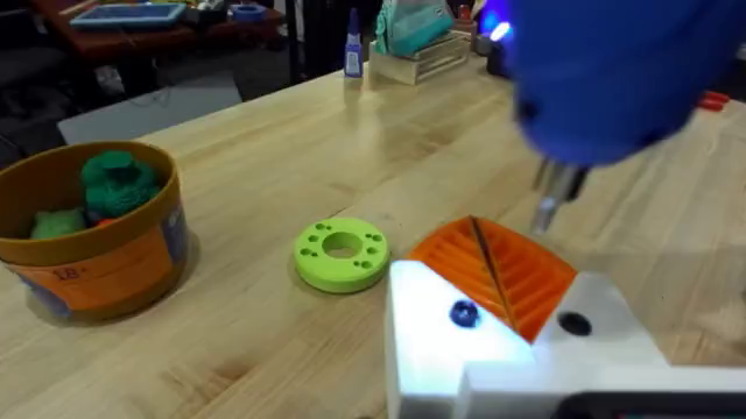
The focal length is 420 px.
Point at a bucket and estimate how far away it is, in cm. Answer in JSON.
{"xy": [99, 271], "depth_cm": 30.6}
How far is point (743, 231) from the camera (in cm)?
47.2
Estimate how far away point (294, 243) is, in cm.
42.9
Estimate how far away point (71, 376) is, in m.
0.308
